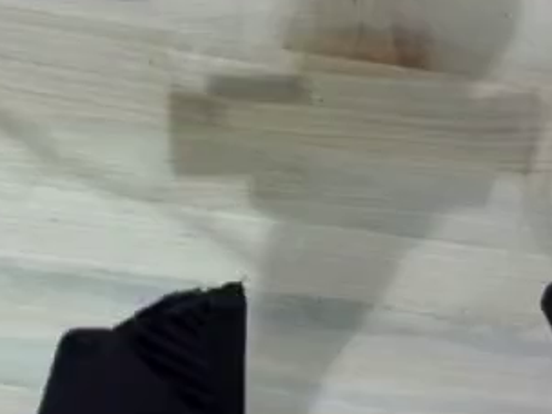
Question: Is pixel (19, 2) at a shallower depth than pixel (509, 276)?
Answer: yes

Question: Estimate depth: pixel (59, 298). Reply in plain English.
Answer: The range from the camera to pixel (59, 298) is 38.5 centimeters.

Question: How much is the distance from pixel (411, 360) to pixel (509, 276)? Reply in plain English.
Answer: Measured in 3D, the distance from pixel (411, 360) to pixel (509, 276) is 7.7 centimeters.

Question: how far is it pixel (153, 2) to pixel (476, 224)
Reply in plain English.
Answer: The actual distance between pixel (153, 2) and pixel (476, 224) is close to 21.0 centimeters.

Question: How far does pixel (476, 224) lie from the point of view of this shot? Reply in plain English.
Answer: In this image, the depth of pixel (476, 224) is roughly 37.7 centimeters.

